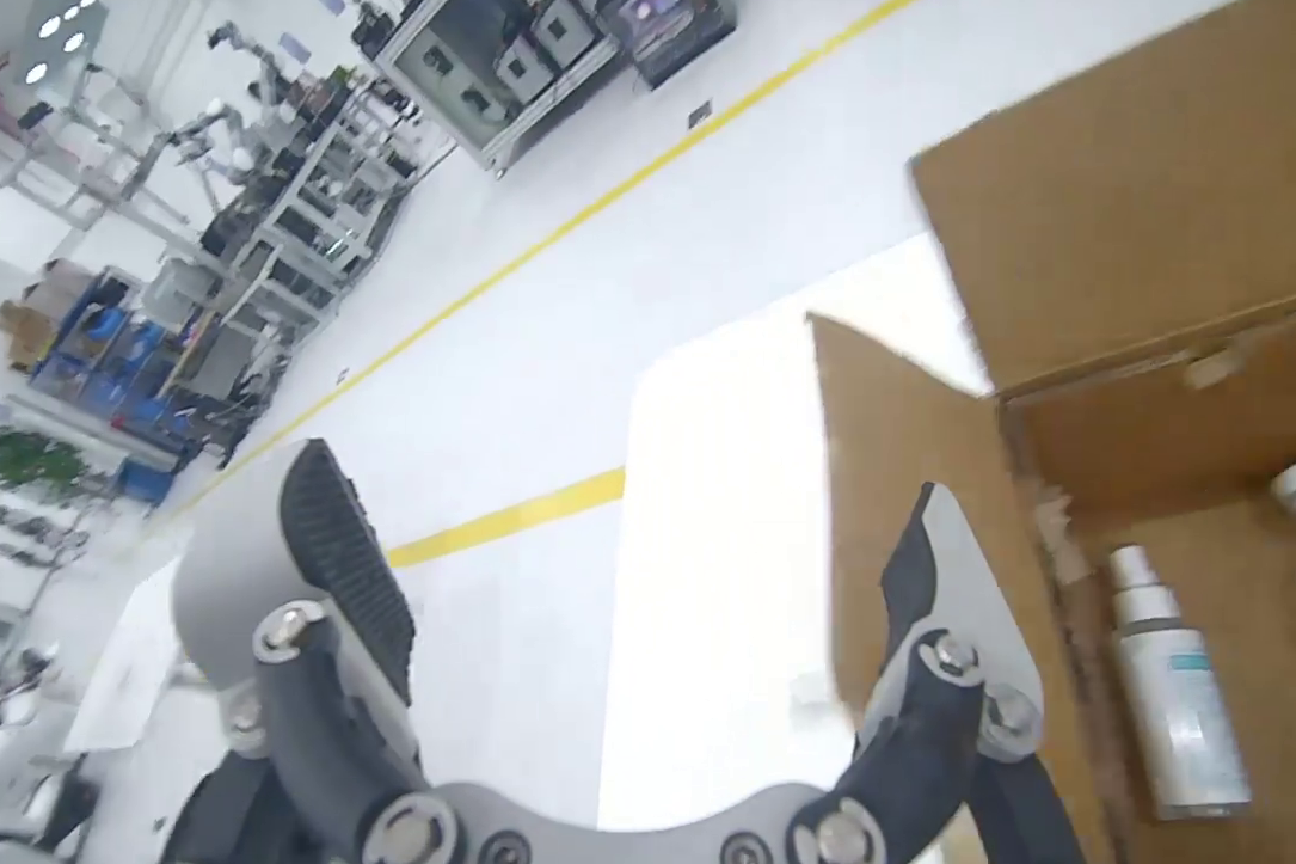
Operator: Depth reading at the spray bottle (meters)?
Robot: 0.264 meters.
Operator: Please tell me how long the spray bottle is. Report lengths in meters.
Robot: 0.142 meters.
Operator: Would a ruler show the spray bottle as wider than 0.06 meters? Return a boolean.
Robot: False
